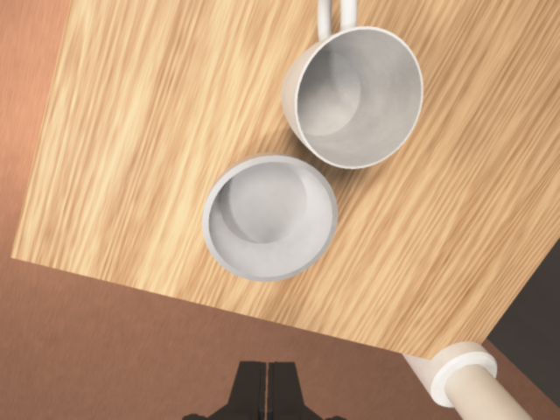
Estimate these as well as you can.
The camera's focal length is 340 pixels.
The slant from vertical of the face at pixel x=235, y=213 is 90°.
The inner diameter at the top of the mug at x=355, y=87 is 7.9cm.
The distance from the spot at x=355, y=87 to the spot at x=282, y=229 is 13.7cm.
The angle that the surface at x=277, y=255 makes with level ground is 73°.
